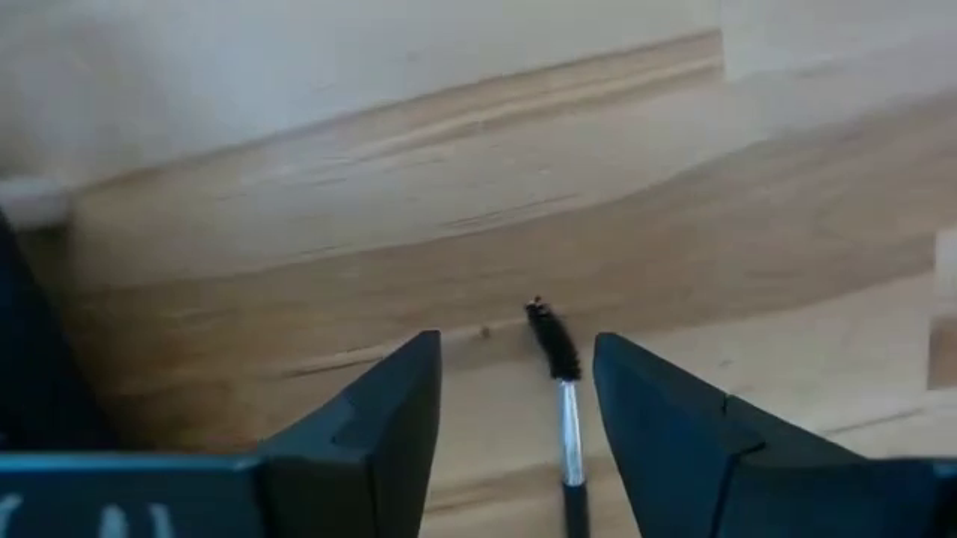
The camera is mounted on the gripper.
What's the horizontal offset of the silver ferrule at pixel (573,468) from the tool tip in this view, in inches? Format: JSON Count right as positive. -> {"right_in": 0.7}
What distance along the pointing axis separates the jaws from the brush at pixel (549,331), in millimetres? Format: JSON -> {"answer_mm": 18}
